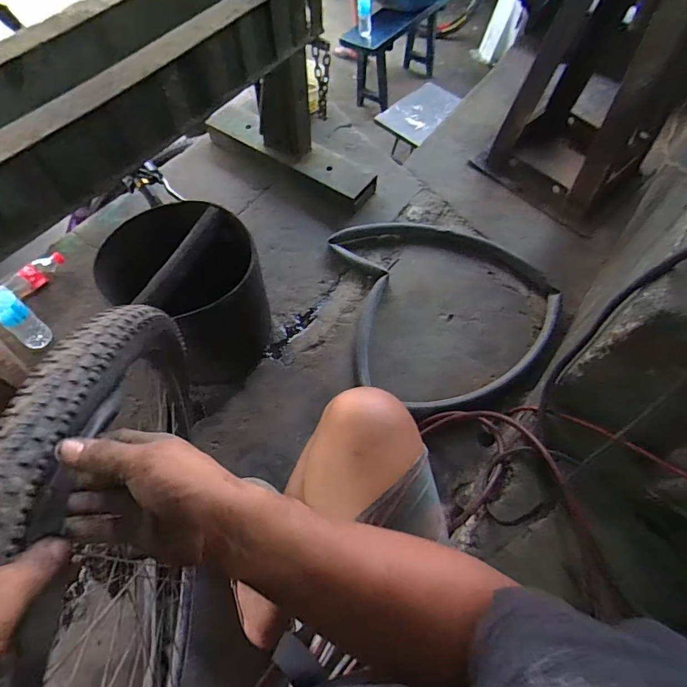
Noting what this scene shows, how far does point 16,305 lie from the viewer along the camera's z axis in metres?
0.951

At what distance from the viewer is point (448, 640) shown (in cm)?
30.7

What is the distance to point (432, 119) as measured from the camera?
1932 mm

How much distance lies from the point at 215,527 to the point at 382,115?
6.682ft

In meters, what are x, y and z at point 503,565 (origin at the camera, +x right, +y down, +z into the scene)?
(0.237, 0.329, 0.645)

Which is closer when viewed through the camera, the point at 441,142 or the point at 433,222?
the point at 433,222

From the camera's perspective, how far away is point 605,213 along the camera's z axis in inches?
51.50

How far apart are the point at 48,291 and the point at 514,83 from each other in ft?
5.240

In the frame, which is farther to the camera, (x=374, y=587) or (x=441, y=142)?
(x=441, y=142)

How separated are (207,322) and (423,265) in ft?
1.874

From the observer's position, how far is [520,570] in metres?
0.637

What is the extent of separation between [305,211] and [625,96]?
0.817m

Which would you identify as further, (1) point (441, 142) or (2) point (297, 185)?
(1) point (441, 142)

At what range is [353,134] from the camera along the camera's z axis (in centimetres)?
142.4

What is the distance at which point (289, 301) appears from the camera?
1126 millimetres

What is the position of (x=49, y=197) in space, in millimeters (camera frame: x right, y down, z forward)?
(-484, -241, 715)

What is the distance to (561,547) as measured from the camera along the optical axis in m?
0.643

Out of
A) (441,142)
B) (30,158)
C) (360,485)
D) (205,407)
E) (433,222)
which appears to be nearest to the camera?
(360,485)

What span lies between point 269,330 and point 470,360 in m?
0.500

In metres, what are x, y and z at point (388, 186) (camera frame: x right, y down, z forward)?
(0.133, -0.467, 1.291)

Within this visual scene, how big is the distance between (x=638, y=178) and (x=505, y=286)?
23.80 inches

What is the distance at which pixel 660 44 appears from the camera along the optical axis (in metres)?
0.910

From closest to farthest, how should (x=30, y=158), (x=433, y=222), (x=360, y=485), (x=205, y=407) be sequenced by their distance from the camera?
1. (x=360, y=485)
2. (x=30, y=158)
3. (x=205, y=407)
4. (x=433, y=222)
